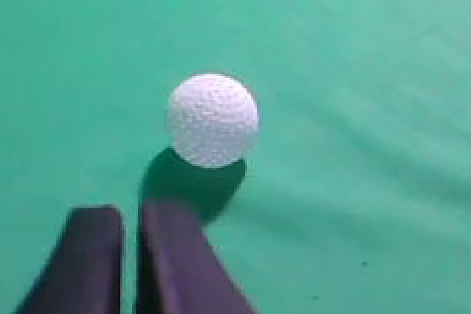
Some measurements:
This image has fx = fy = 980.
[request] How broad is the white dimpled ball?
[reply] roughly 0.037 m
